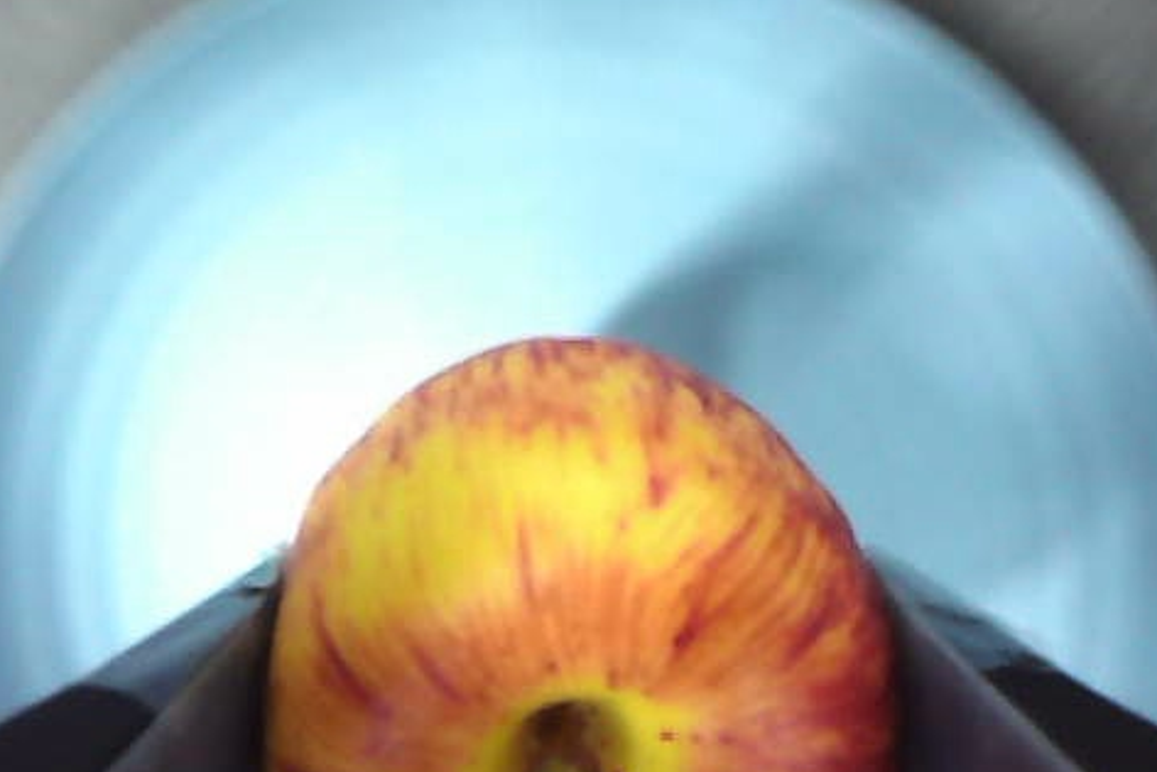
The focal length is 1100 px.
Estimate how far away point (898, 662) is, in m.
0.12
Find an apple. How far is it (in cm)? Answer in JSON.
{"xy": [579, 635], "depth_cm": 9.5}
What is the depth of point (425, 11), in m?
0.17
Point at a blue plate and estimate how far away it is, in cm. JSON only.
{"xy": [454, 133], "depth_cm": 18.3}
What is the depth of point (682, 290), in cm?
18.2
